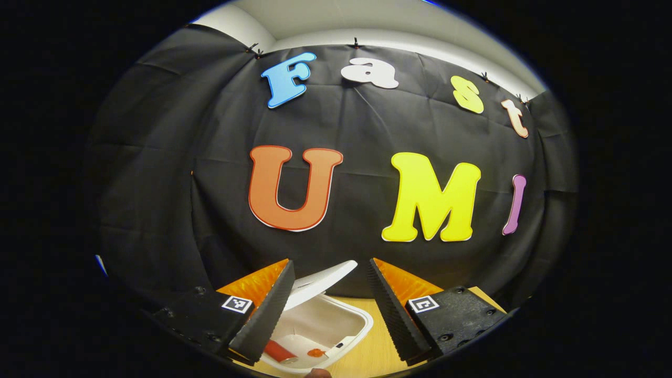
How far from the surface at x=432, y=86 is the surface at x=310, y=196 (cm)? 67.8
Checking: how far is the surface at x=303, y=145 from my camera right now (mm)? 495
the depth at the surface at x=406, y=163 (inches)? 18.0
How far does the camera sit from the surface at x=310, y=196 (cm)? 47.1
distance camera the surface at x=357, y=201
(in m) 0.469
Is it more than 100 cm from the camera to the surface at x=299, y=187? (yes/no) no
